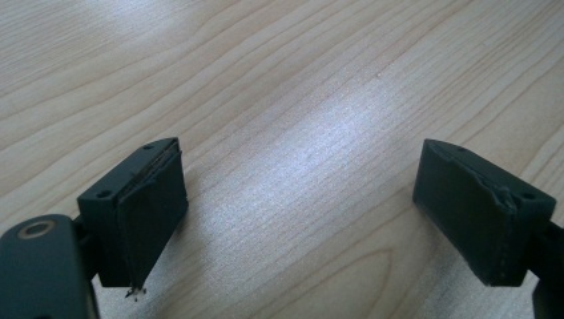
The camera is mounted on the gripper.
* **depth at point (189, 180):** 10.4 centimetres.
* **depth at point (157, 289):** 9.0 centimetres.
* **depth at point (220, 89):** 12.1 centimetres.
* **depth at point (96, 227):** 6.1 centimetres.
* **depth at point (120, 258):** 6.3 centimetres.
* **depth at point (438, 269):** 9.4 centimetres.
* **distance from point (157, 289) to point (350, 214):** 6.7 centimetres.
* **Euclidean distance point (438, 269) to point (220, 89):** 10.5 centimetres.
